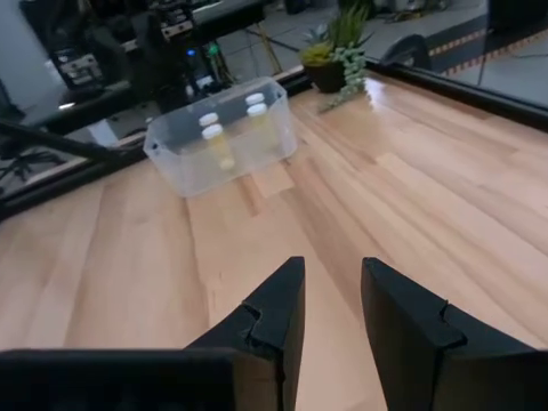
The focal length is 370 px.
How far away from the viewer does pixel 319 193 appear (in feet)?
1.369

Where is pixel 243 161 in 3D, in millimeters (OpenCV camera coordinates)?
(-39, -59, 504)

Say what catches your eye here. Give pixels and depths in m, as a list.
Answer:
- small green potted plant (333, 51): 0.620 m

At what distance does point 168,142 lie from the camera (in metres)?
0.581

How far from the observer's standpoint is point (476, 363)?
4.8 cm

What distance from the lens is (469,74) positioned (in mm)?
2439

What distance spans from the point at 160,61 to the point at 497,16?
329.0cm

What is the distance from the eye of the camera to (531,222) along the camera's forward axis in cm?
28.1

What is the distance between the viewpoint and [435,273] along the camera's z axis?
275mm

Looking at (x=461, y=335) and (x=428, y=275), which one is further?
(x=428, y=275)

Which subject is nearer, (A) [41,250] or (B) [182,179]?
(B) [182,179]

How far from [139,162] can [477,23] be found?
362.8 centimetres

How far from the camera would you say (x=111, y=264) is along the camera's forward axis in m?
0.446

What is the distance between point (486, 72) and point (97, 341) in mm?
2764

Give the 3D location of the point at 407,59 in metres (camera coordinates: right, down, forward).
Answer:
(0.234, -0.255, 0.637)

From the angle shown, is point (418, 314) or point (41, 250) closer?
point (418, 314)

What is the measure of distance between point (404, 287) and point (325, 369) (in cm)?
18.5

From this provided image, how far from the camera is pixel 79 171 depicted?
2.283 feet
